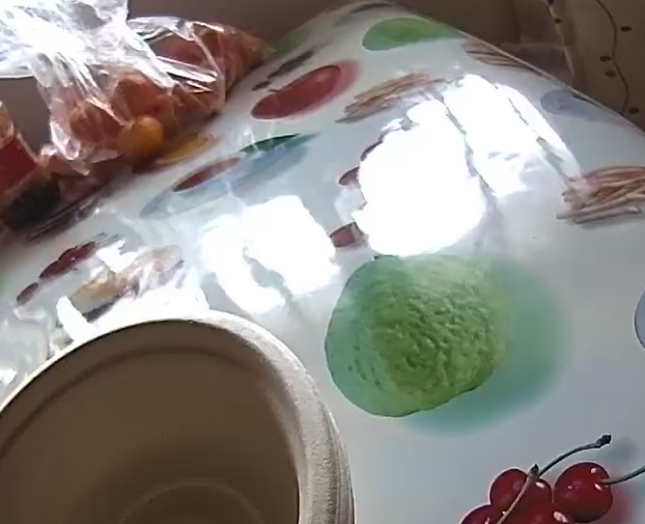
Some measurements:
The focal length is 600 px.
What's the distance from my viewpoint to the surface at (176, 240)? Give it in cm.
36.0 cm.
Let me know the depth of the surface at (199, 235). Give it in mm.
351 mm.
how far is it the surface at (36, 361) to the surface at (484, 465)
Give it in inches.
10.4 in.
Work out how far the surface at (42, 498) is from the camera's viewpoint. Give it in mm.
166 mm.
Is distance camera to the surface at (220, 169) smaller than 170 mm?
Nope.
